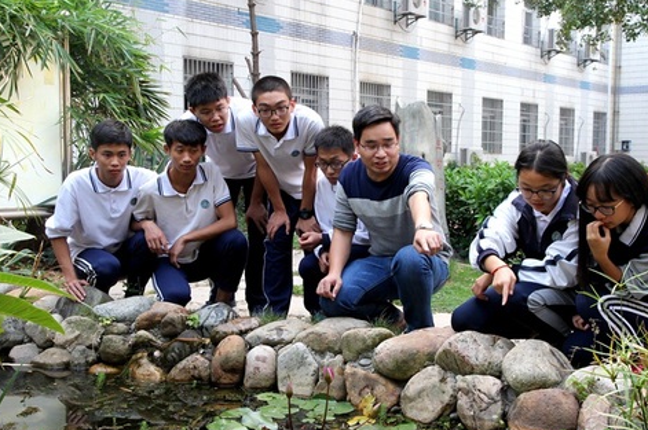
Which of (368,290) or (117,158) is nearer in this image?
(368,290)

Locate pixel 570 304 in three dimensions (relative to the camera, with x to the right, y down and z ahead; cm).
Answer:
(99, 36, 319)

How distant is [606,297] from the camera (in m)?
2.64

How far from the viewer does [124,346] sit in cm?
381

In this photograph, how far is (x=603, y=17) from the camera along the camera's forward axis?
40.8ft

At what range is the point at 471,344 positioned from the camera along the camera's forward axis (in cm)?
296

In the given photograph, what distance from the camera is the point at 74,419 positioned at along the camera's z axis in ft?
10.1

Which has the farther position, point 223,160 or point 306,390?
point 223,160

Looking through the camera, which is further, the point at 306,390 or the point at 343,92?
the point at 343,92

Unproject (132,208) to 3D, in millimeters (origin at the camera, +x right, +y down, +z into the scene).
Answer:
(-1054, -37, 4466)

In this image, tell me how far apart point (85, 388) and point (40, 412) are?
1.25ft

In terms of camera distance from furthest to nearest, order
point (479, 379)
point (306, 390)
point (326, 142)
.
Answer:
point (326, 142), point (306, 390), point (479, 379)

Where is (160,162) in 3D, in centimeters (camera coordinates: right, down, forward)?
(-143, -46, 708)

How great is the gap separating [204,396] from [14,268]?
212cm

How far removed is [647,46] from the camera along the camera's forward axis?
2644 cm

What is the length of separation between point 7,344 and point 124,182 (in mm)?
1038

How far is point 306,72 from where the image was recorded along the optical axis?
16.0m

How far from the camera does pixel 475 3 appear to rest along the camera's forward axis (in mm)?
19839

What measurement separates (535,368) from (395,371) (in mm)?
583

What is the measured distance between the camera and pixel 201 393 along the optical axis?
11.4 feet

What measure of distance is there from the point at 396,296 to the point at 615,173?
1.31 metres

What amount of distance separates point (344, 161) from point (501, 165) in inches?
244

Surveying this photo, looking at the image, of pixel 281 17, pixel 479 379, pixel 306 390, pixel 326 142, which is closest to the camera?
pixel 479 379
